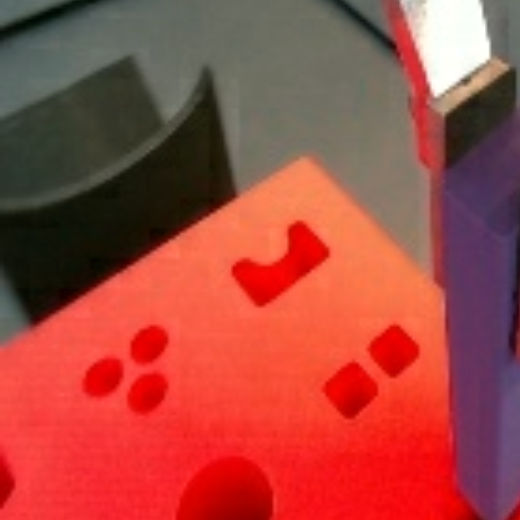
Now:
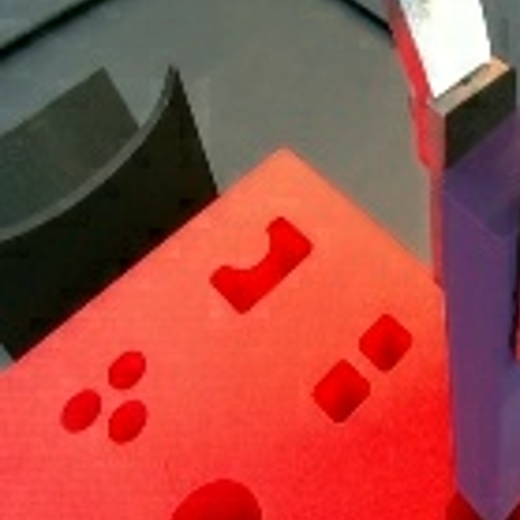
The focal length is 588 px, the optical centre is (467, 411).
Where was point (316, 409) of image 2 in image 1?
[326, 403]
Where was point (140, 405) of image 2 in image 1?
[160, 379]
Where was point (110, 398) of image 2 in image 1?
[132, 369]
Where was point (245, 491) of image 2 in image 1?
[257, 471]
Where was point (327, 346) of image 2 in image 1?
[339, 346]
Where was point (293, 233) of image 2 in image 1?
[311, 238]
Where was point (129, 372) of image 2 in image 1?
[150, 346]
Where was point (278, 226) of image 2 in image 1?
[297, 229]
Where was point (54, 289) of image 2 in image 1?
[76, 260]
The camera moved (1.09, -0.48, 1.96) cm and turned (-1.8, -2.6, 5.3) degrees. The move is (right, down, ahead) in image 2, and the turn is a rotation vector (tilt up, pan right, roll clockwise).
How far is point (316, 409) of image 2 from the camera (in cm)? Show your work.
Same point in image 1: (326, 403)
Lens distortion: small
With the camera's turn undone = (326, 403) rotated by (1.8, 2.6, -5.3) degrees = (353, 396)
Disparity in x = 353 - 316 = 37 px
Pixels from centre = 353 - 467 = -114 px
Depth = (focal length * move right - pixels from centre * move ahead) / disparity = (588 * 1.09 - (-114) * 1.96) / 37 = (640.92 - (-223.44)) / 37 = 864.36 / 37 = 23.4 cm
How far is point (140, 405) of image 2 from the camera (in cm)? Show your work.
Same point in image 1: (160, 379)
Lens distortion: small, but non-square pixels can throw off triangulation
Estimated depth ≈ 23.1 cm
